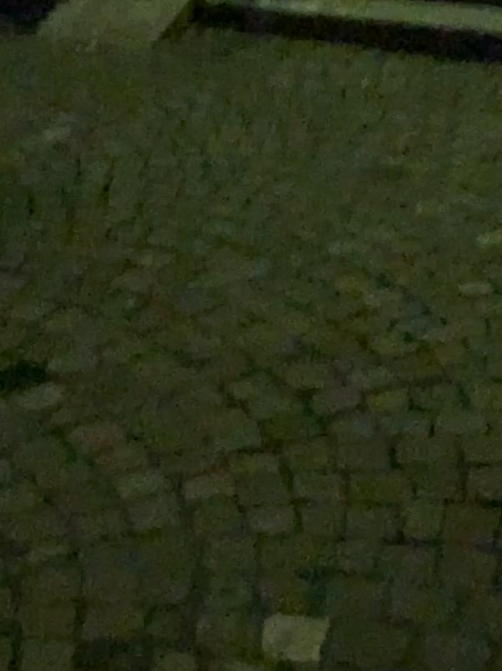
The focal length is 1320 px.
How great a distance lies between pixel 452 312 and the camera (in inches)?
108

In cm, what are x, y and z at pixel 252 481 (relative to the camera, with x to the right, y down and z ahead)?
(0, 24, 223)

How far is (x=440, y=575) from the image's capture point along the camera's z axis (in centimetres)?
198

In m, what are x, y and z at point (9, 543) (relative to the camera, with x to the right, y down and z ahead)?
(-0.38, 0.33, 2.10)

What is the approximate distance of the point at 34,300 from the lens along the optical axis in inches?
114

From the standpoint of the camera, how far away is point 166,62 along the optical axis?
468cm

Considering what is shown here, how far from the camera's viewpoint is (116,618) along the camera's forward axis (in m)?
1.90

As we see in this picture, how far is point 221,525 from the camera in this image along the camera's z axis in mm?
2117

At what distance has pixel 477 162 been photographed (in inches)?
139

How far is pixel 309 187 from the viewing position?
11.1 ft

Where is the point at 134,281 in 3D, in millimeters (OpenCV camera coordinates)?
(-262, -122, 2961)

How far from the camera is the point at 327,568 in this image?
2.00 m
